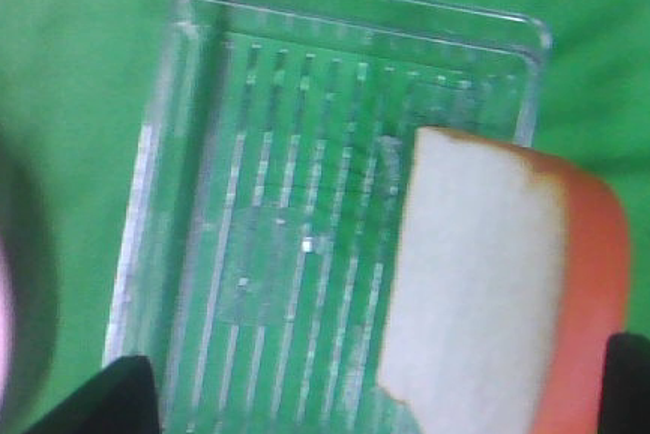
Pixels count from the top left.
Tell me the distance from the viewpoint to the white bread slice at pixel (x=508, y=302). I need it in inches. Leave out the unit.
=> 9.0
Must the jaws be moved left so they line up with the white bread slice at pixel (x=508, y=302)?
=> No.
